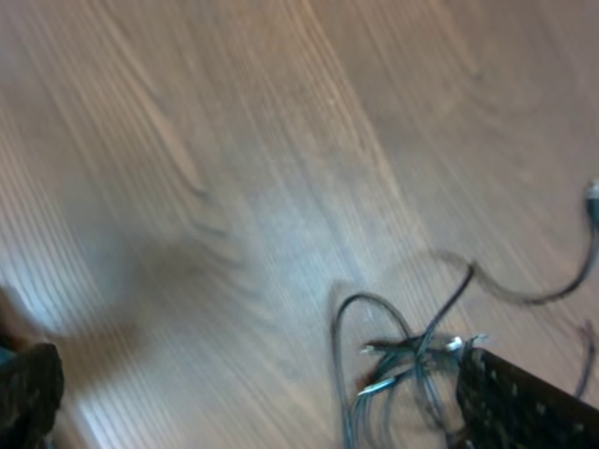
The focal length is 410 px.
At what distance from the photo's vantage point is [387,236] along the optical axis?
378mm

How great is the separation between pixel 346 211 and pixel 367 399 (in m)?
0.172

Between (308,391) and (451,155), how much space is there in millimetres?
253

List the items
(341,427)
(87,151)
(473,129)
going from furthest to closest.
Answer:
(473,129), (341,427), (87,151)

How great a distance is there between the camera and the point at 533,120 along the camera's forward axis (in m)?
0.408

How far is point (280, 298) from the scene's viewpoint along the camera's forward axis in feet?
1.178

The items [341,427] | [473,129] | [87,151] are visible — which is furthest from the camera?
[473,129]

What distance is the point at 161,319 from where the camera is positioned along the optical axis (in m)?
0.340

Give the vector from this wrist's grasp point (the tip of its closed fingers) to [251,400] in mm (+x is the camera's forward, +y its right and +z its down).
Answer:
(258, -33, 121)

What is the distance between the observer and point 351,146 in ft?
1.228

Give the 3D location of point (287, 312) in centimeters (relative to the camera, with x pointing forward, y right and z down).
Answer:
(36.0, -1.1, 7.8)

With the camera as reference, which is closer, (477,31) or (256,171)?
(256,171)

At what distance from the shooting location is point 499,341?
0.397 meters

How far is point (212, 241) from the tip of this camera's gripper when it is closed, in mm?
264

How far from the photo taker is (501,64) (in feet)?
1.325

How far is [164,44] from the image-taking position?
13.60 inches

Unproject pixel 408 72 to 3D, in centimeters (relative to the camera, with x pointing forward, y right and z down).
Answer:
(38.6, 10.1, -14.1)

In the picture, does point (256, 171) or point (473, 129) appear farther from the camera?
point (473, 129)

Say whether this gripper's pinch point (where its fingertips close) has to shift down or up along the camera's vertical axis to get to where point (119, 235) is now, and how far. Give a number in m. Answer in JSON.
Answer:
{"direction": "up", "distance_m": 0.025}

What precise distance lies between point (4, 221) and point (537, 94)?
500mm

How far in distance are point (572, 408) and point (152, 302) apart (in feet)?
1.054

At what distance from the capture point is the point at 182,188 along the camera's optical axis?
1.134 feet

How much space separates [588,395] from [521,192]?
0.207m

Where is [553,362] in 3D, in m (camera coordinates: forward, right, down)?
(0.406, 0.241, 0.132)

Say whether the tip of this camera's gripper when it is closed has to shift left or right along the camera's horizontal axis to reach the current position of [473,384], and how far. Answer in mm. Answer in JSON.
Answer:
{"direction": "right", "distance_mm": 48}

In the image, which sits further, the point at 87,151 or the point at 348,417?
the point at 348,417

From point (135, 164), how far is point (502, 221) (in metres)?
0.341
